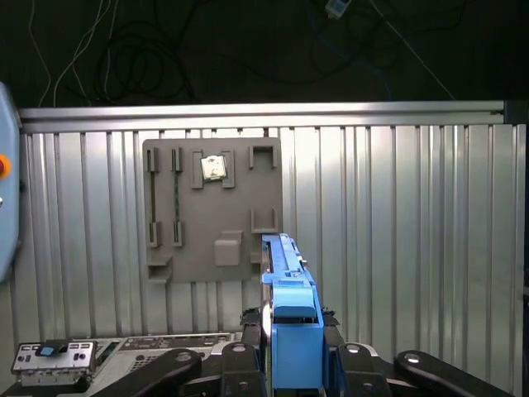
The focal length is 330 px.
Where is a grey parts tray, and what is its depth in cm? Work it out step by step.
Location: (213, 192)
Edges: (211, 139), (215, 280)
Apparent size = √((215 − 211)² + (280 − 139)²) = 141 px
True size ≈ 21.5 cm
Distance from the camera = focal length × true size / apparent size = 330 × 21.5 / 141 = 50.3 cm
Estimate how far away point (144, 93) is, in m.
1.304
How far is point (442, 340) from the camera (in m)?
0.530
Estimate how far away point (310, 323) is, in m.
0.132
